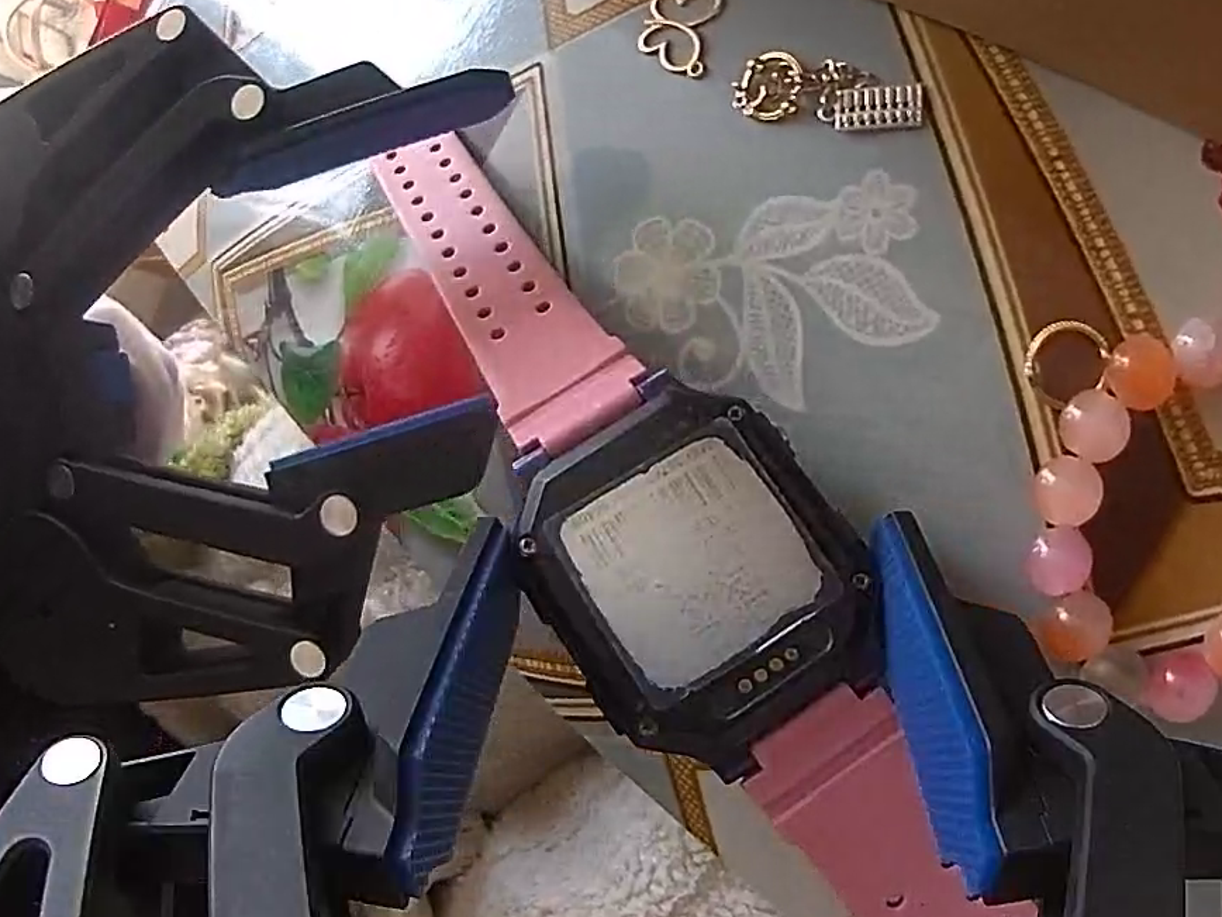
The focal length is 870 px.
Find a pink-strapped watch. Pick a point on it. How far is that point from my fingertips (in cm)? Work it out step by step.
Where the fingertips would meet: at (711, 571), depth ≈ 12.9 cm
Pink-strapped watch: at (698, 579), depth ≈ 12.2 cm
Forward = object depth - fingertip depth = 12.2 - 12.9 = -0.7 cm
Right of the fingertips ≈ -0.2 cm
Down from the fingertips ≈ -0.1 cm
Total distance = sqrt(forward^2 + right^2 + down^2) = sqrt((-0.7)^2 + (-0.2)^2 + (-0.1)^2) = 0.7 cm
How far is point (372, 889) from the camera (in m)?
0.061
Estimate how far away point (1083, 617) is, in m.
0.111
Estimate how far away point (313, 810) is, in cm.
6.2
